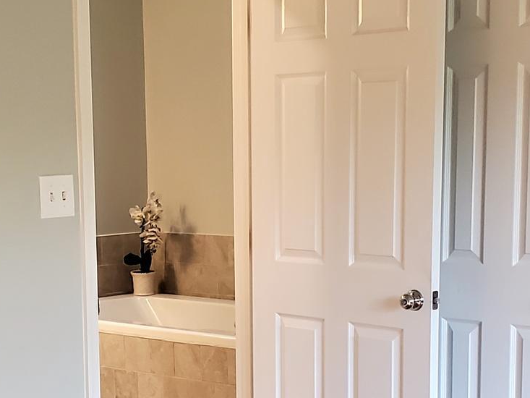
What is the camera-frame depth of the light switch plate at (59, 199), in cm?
319.2
